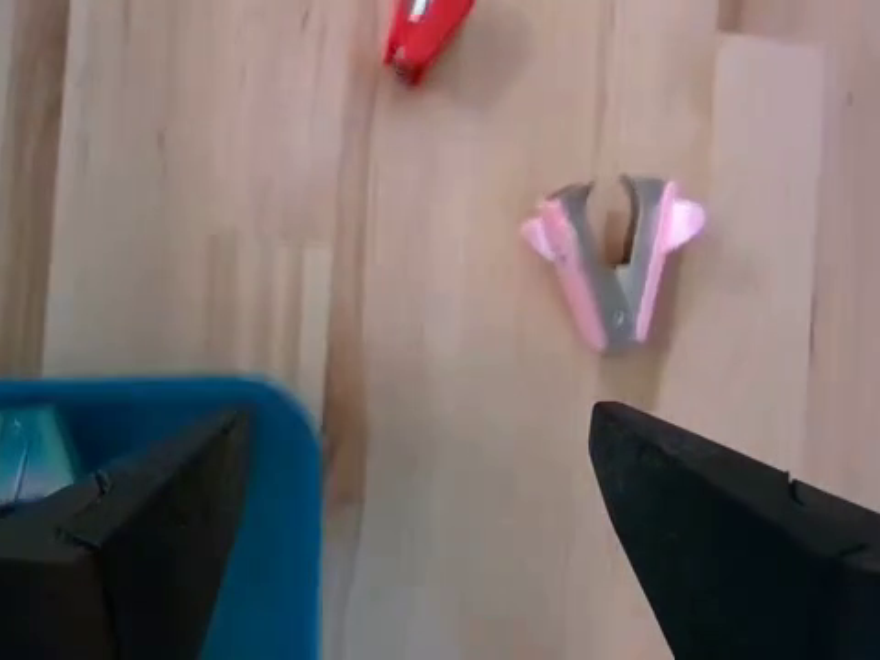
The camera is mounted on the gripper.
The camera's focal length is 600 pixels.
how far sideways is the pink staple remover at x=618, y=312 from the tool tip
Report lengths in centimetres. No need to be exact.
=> 7 cm right.
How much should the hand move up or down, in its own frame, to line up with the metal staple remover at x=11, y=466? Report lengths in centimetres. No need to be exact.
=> 4 cm down.
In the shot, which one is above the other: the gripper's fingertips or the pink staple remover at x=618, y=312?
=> The pink staple remover at x=618, y=312.
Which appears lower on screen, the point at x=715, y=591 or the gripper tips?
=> The point at x=715, y=591.
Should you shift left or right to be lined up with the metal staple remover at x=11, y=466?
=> Left.
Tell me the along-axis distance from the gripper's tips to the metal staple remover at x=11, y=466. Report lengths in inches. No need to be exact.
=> 2 in.
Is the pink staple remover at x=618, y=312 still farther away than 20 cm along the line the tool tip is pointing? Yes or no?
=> No.
